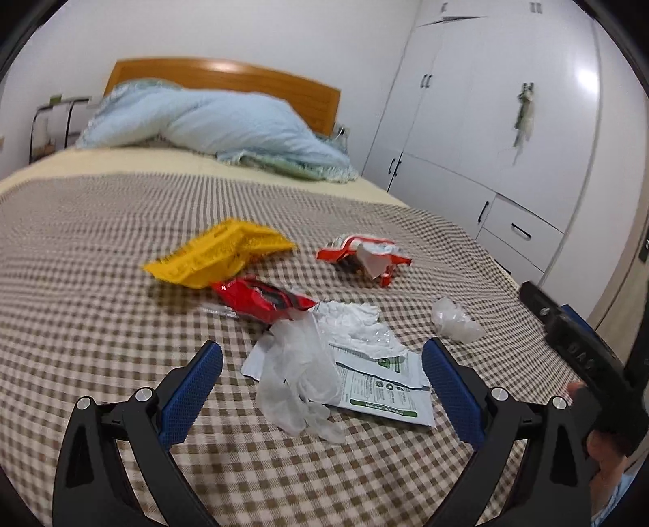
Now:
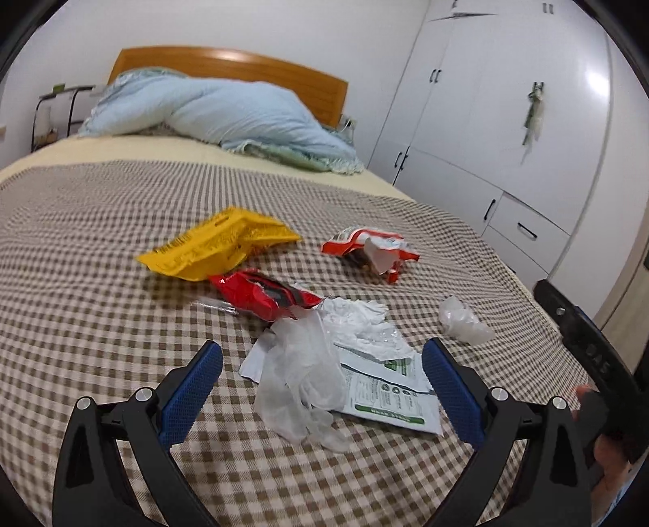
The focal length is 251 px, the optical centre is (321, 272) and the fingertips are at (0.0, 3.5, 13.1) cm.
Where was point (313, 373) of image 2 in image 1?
[310, 371]
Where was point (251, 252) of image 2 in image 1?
[249, 260]
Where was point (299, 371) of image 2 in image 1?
[296, 369]
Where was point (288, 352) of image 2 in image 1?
[285, 351]
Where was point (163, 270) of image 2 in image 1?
[167, 278]
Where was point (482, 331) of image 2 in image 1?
[474, 329]
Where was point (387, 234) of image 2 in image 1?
[379, 239]
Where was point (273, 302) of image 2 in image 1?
[271, 305]
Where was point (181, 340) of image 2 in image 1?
[186, 343]
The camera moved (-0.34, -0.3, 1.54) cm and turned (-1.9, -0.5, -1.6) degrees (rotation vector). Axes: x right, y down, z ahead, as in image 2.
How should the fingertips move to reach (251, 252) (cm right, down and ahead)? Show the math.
Same point in image 1: (249, 260)
Lens distortion: small
With the camera's turn undone = (249, 260) rotated by (1.9, 0.5, 1.6) degrees = (252, 250)
Disparity in y = 250 - 252 = -2 px, too small to triangulate
Estimated depth ~ 27.7 cm
Right of the camera ~ -7.9 cm
Down from the camera ~ -2.3 cm
Offset = (right, down, depth) - fingertips = (-7.9, -2.3, 27.7) - (0.0, 3.5, 13.1) = (-7.9, -5.8, 14.6) cm
Would closing now pinch that exact spot? no
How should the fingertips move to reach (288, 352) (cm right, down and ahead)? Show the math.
Same point in image 1: (285, 351)
Lens distortion: small
With the camera's turn undone = (285, 351) rotated by (1.9, 0.5, 1.6) degrees = (286, 341)
Disparity in y = 341 - 352 = -11 px
Pixels from centre = 341 - 272 = 69 px
Depth = (focal length * move down - pixels from centre * move ahead) / disparity = (251 * (-0.3) - 69 * 1.54) / (-11) = (-75.3 - 106.26) / (-11) = -181.56 / (-11) = 16.5 cm
Right of the camera ~ -2.3 cm
Down from the camera ~ 5.5 cm
Offset = (right, down, depth) - fingertips = (-2.3, 5.5, 16.5) - (0.0, 3.5, 13.1) = (-2.3, 2.0, 3.4) cm
Would closing now pinch that exact spot? no
